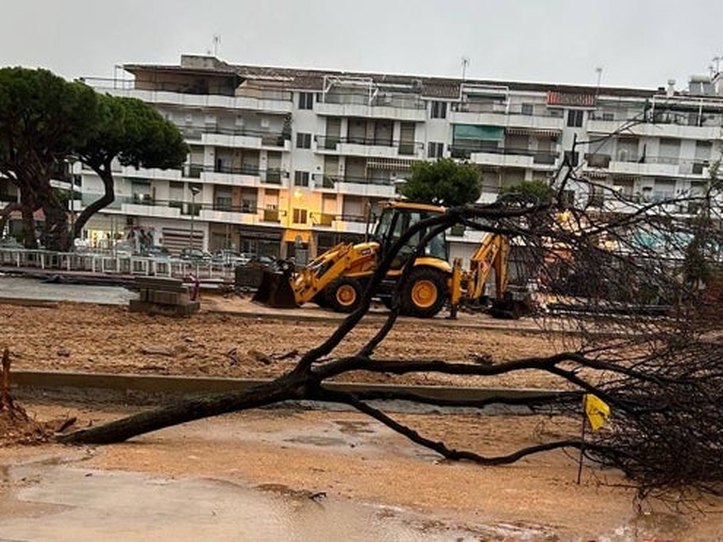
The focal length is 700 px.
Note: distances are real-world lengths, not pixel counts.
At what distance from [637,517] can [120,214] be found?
5001cm

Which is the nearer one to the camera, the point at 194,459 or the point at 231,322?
the point at 194,459

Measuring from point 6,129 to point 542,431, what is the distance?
77.6 feet

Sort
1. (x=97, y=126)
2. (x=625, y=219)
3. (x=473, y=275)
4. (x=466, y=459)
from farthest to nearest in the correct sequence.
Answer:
(x=97, y=126)
(x=473, y=275)
(x=466, y=459)
(x=625, y=219)

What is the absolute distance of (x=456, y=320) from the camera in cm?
1810

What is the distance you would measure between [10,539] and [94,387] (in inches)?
185

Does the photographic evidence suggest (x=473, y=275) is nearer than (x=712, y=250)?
No

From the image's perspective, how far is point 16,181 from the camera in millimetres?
27846

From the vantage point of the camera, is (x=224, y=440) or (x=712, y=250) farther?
(x=224, y=440)

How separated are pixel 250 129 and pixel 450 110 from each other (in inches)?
574

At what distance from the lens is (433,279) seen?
17.8 meters

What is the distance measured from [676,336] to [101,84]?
52.0 m

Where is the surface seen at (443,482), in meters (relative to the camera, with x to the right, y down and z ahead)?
(0.72, 1.85, 6.06)

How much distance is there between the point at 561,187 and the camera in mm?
5721

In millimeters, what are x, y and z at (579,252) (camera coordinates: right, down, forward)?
(1804, -157, 5696)

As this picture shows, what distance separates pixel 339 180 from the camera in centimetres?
4973

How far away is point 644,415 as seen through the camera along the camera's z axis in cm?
626

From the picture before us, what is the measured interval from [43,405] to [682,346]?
6895mm

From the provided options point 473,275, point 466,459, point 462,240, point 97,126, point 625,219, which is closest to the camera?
point 625,219

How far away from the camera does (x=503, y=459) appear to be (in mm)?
6722

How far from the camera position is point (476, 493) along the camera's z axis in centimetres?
581

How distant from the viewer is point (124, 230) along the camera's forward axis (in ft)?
171

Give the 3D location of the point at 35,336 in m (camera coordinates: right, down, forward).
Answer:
(-5.09, 1.03, 11.10)
